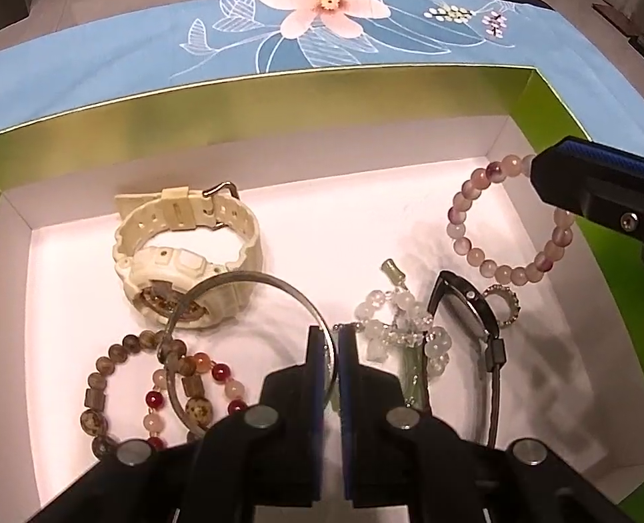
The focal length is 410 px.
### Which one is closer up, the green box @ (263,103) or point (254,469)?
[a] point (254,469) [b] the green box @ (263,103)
[a]

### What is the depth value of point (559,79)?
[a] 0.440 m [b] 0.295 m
[b]

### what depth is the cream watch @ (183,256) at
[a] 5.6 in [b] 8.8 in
[a]

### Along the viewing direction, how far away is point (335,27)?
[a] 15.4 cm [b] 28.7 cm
[b]

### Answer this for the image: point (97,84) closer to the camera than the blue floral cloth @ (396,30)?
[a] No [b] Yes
[b]

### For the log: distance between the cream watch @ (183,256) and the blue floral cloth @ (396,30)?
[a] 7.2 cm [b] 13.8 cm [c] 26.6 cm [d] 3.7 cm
[c]

